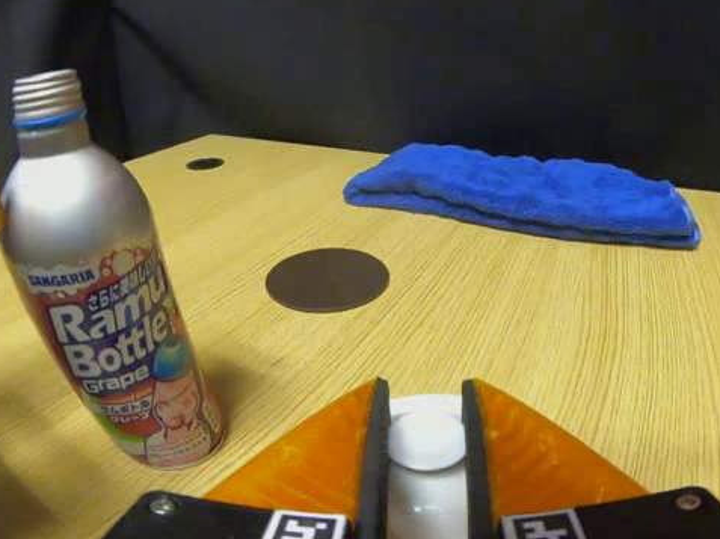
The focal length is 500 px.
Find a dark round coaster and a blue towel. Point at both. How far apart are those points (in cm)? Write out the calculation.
Dark round coaster: pixel (325, 280), depth ≈ 34.6 cm
Blue towel: pixel (606, 212), depth ≈ 38.9 cm
Offset across the image ≈ 22.9 cm
Depth offset = 38.9 − 34.6 = 4.3 cm
Straight-line distance = √(offset across the image² + depth offset²) = √(22.9² + 4.3²) = 23.3 cm
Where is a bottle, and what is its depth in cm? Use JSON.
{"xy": [76, 234], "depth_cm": 12.9}
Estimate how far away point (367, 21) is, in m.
0.55
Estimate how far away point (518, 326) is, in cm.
28.6
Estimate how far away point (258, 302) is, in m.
0.32
